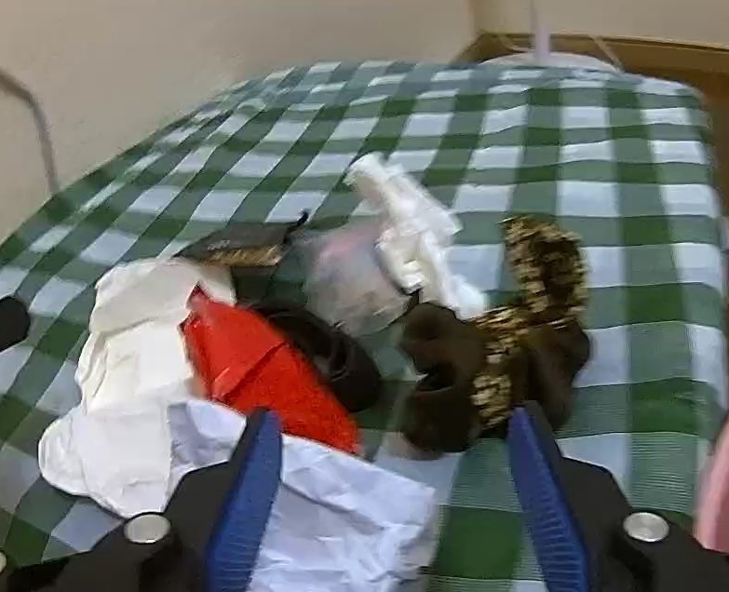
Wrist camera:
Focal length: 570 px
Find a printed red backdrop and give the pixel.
Printed red backdrop not visible.

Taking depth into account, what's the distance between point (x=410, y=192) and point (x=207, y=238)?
0.153 m.

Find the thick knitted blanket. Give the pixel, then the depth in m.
Not in this picture.

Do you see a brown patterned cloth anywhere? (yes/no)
Yes.

